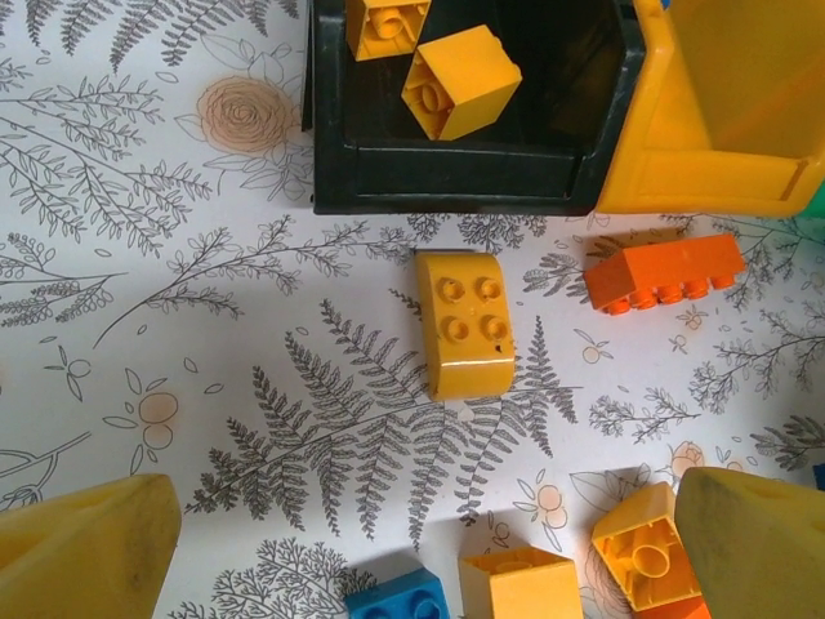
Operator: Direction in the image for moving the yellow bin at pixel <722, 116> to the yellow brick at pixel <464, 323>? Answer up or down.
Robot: down
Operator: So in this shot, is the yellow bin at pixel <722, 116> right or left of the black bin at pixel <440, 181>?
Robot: right
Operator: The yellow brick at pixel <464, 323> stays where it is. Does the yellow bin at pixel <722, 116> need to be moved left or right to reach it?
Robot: left
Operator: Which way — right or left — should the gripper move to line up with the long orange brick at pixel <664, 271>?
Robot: right
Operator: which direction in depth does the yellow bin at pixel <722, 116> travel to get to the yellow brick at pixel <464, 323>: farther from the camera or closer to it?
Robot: closer
